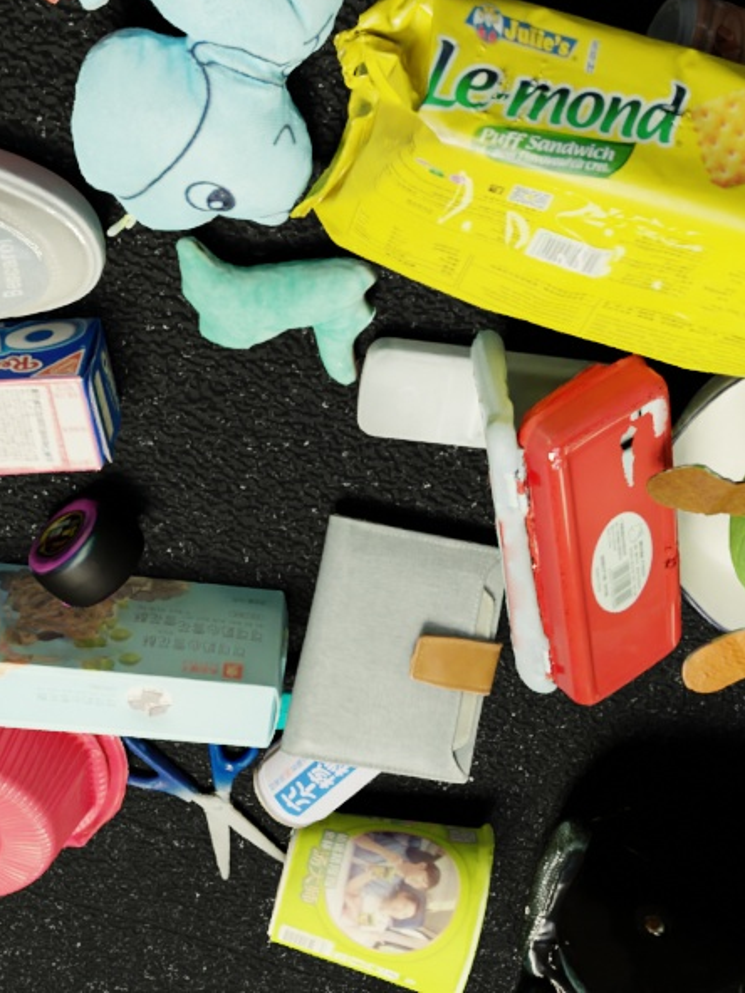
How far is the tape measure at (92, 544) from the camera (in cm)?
80.0
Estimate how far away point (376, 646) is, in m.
0.804
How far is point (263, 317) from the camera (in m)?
0.716
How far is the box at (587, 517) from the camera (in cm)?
75.7
